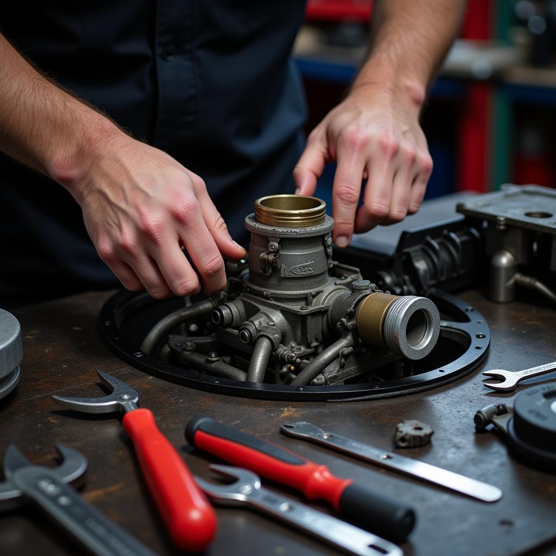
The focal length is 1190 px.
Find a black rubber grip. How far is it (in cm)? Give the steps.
Position in the image: (238, 439)
Endpoints: (187, 423), (305, 460)
Size in the image = sqrt((305 - 187)^2 + (460 - 423)^2) = 124 px
Physical size ≈ 8.7 cm
Depth = focal length * physical size / size in the image = 1190 * 8.7 / 124 = 83.5 cm
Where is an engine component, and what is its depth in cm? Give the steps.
Position in the image: (298, 323)
Endpoints: (103, 311), (487, 331)
Size in the image = sqrt((487 - 103)^2 + (331 - 311)^2) = 385 px
Physical size ≈ 33.5 cm
Depth = focal length * physical size / size in the image = 1190 * 33.5 / 385 = 103.5 cm
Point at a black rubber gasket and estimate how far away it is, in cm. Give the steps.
Position in the image: (193, 379)
Endpoints: (107, 343), (480, 360)
Size in the image = sqrt((480 - 107)^2 + (360 - 343)^2) = 373 px
Physical size ≈ 31.5 cm
Depth = focal length * physical size / size in the image = 1190 * 31.5 / 373 = 100.5 cm
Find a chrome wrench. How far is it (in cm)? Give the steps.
Position in the image: (393, 461)
Endpoints: (283, 424), (500, 497)
Size in the image = sqrt((500 - 283)^2 + (497 - 424)^2) = 229 px
Physical size ≈ 16.0 cm
Depth = focal length * physical size / size in the image = 1190 * 16.0 / 229 = 83.1 cm
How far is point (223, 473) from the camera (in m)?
0.83
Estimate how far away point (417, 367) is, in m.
1.19
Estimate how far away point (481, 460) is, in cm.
84.7
